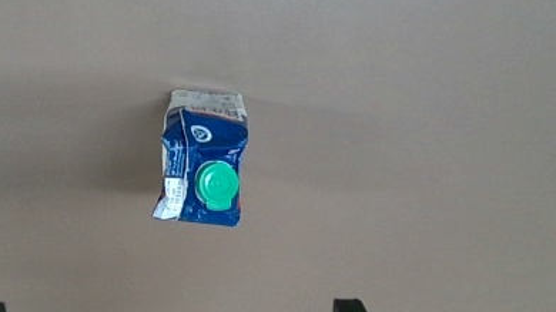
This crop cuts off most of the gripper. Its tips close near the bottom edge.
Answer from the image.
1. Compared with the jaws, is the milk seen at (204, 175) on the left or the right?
Hmm, right.
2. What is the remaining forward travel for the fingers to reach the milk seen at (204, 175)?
24.1 centimetres from the fingertips.
